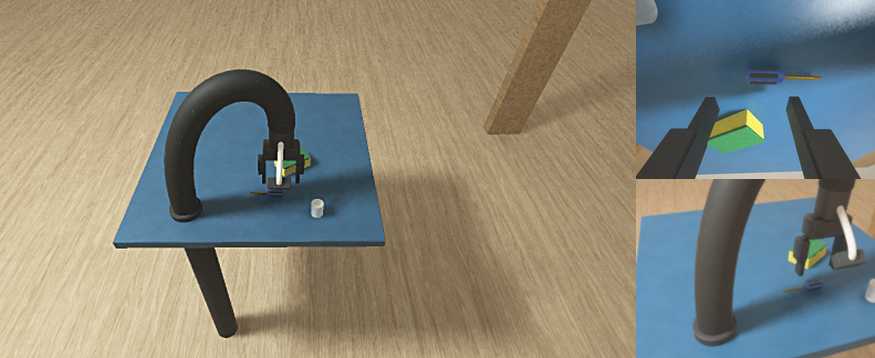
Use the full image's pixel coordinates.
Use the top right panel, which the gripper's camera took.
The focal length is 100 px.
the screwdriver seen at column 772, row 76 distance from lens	0.122 meters.
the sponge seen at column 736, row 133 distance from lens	0.167 meters.
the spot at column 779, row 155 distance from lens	0.351 meters.
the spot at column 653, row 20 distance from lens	0.097 meters.
